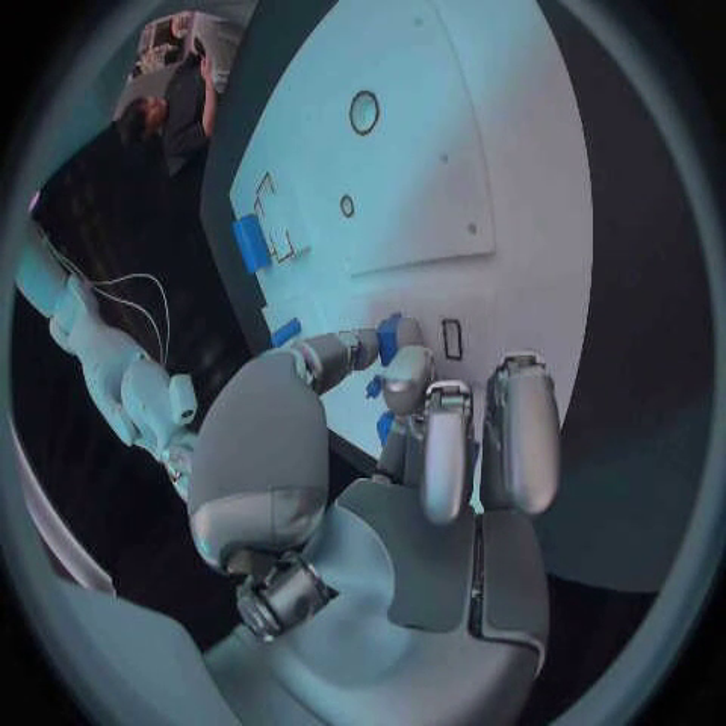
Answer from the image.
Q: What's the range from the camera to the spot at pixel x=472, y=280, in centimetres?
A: It's roughly 10.3 centimetres from the lens.
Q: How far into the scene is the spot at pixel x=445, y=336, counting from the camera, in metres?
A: I'd estimate 0.128 metres.
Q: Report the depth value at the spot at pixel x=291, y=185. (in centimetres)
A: Roughly 15.4 centimetres from the viewpoint.
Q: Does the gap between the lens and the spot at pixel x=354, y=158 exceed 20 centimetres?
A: No
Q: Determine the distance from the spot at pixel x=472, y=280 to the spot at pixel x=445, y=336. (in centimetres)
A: I'd say 3.5 centimetres.
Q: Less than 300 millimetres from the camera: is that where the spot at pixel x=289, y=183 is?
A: Yes
